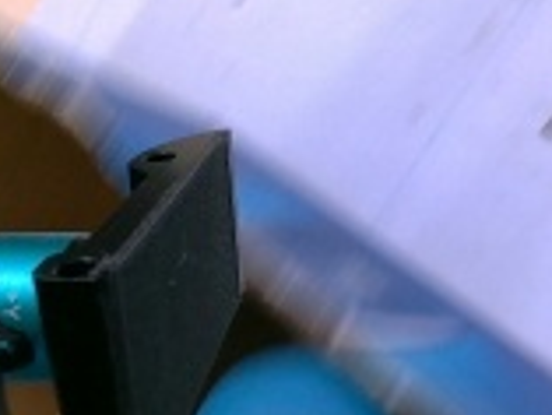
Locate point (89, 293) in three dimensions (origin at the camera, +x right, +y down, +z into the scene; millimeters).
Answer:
(-17, 8, 76)

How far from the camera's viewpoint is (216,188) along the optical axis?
0.104 m

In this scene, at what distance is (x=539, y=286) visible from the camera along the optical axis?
0.989 ft

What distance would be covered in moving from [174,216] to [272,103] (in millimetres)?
268

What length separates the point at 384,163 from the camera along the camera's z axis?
330mm

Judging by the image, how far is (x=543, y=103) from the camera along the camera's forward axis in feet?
1.004

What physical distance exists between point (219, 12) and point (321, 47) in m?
0.055

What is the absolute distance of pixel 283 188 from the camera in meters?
0.336

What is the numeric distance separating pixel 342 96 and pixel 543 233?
0.107 meters

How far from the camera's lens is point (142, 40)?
1.255 feet

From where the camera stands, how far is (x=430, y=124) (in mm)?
324

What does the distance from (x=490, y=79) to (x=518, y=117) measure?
0.021 m

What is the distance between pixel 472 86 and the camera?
0.318 meters

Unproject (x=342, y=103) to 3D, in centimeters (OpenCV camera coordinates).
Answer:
(3.0, -4.6, 34.0)

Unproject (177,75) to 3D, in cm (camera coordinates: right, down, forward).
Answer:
(-4.5, -6.3, 37.3)

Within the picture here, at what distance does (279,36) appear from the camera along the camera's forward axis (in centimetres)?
35.5
